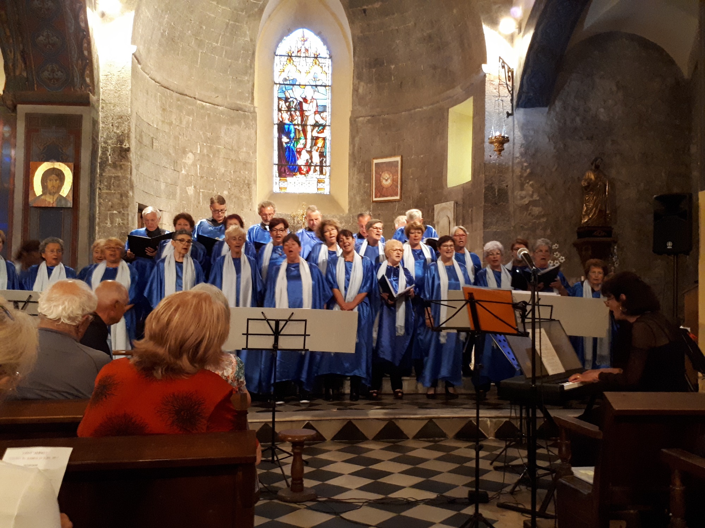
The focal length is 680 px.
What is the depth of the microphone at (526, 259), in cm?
350.8
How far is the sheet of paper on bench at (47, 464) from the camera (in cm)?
149.3
